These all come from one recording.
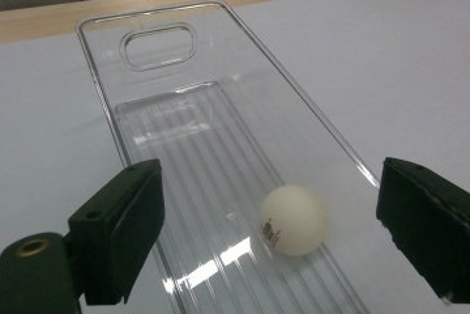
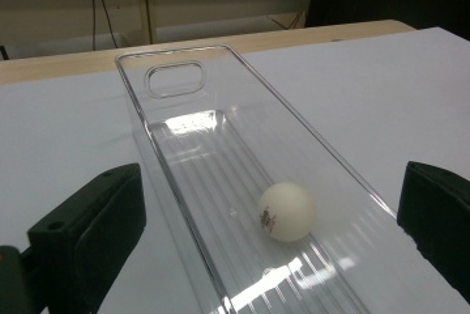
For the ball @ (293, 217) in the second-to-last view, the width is 36 mm.
